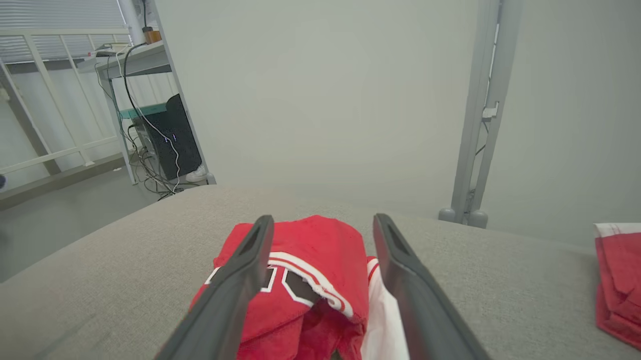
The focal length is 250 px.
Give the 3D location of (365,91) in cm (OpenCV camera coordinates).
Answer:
(11.5, -21.7, 62.0)

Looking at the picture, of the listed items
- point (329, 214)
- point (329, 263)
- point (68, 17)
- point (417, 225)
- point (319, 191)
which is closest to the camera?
point (329, 263)

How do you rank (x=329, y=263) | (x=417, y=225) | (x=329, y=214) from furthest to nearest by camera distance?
1. (x=329, y=214)
2. (x=417, y=225)
3. (x=329, y=263)

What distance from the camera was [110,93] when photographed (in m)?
1.259

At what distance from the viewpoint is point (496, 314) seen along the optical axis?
0.221 m

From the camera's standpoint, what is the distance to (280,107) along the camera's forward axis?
764 mm

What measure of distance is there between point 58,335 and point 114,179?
175.7 cm

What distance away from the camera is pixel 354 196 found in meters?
0.759

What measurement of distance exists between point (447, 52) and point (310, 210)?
430 mm

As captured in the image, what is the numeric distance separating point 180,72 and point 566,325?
3.785ft

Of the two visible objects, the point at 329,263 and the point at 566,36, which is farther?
the point at 566,36

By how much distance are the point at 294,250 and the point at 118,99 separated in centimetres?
173.2

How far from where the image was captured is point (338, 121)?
68.7cm

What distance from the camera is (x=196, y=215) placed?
47.0 cm

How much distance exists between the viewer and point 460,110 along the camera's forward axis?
1.761ft

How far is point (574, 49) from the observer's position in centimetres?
41.1

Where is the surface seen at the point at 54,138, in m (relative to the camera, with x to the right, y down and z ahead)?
(-1.728, -0.258, 1.538)

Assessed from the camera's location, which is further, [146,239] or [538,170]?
[538,170]

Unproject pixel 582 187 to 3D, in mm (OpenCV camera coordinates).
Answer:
(535, 18, 480)

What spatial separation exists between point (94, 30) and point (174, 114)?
0.964 meters

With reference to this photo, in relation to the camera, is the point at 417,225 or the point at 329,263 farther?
the point at 417,225

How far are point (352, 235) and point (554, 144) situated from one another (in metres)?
0.510

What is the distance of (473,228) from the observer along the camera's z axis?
375 mm
